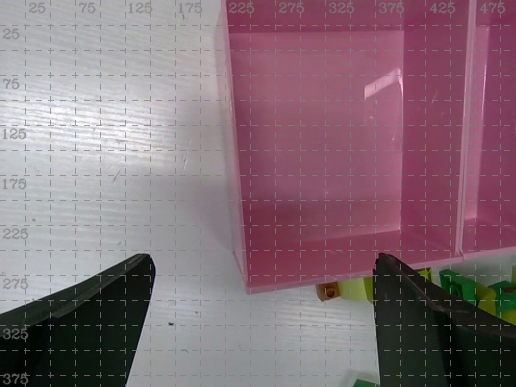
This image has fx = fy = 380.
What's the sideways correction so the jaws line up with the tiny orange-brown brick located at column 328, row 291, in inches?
right by 2.3 in
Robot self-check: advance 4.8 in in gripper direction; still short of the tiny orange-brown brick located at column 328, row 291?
no
